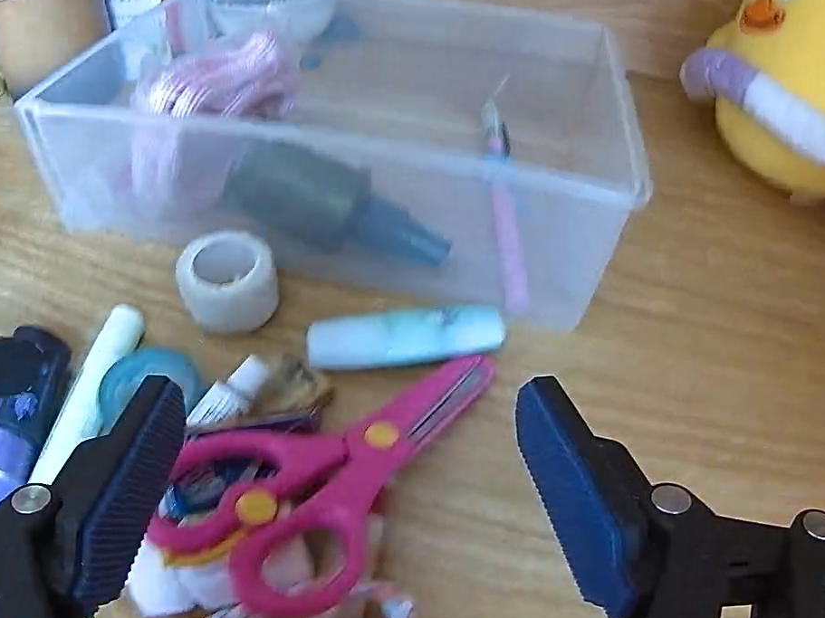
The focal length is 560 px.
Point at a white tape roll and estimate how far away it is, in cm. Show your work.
Pixel: (224, 271)
Opposite edges: (216, 232), (238, 333)
Apparent span = sqrt((238 - 216)^2 + (333 - 232)^2) = 103 px
Real span ≈ 4.2 cm
Distance = focal length * real span / apparent span = 560 * 4.2 / 103 = 22.8 cm
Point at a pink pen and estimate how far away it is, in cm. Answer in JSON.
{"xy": [495, 137], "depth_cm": 29.6}
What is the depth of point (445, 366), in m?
0.193
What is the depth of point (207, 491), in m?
0.150
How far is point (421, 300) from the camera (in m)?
0.228
